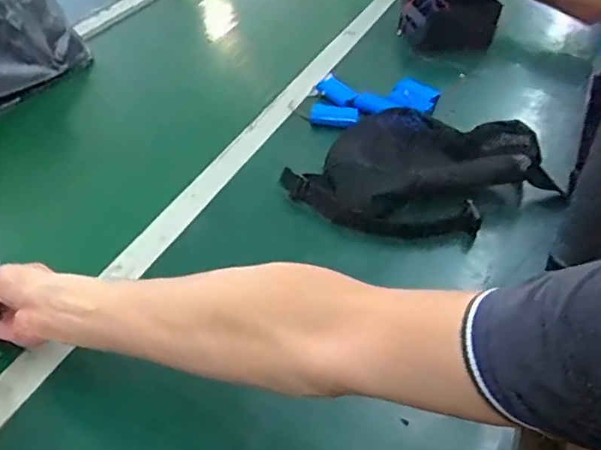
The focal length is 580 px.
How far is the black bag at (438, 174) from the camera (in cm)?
74.9
